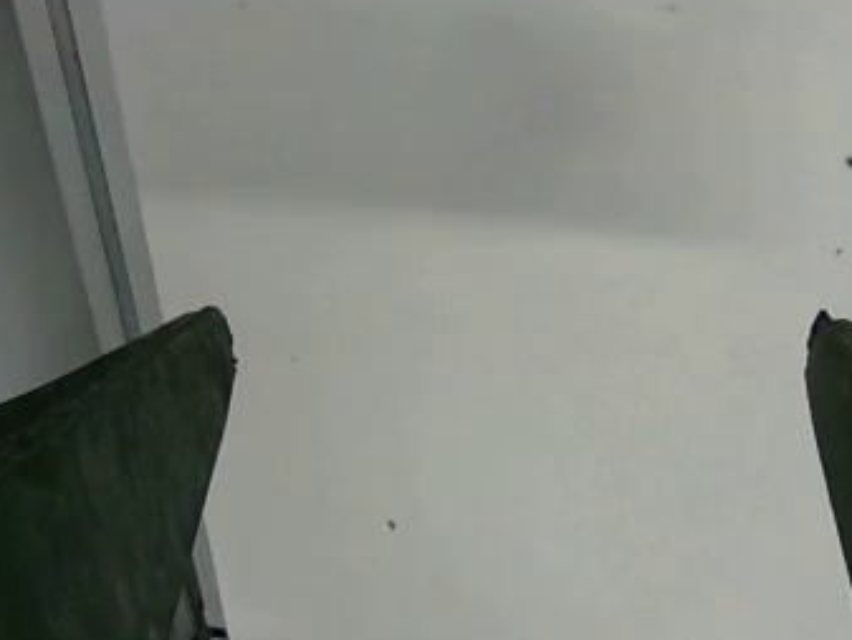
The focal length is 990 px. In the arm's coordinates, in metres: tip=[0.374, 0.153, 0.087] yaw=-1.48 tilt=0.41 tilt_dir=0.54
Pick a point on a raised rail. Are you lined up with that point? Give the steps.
Raised rail: at (49, 34)
Going straight down, the gripper lands at: (595, 132)
Error right in the picture ≈ -0.134 m
Error up in the picture ≈ 0.012 m
Picture right, in the arm's axes = (cos(yaw), sin(yaw)) = (cos(-1.48), sin(-1.48)) = (0.091, -0.996)
Picture up, in the arm's axes = (-sin(yaw), cos(yaw)) = (0.996, 0.091)
Move = error right × picture right + error up × picture up = -0.134 × (0.091, -0.996) + 0.012 × (0.996, 0.091) = (0.000, 0.135) m
Goal = tip + move = (0.374, 0.153) + (0.000, 0.135) = (0.374, 0.288) m
Distance to move = √(0.000² + 0.135²) = 0.135 m
Lined up (within 0.02 m)? 0.135 ≥ 0.02, so no
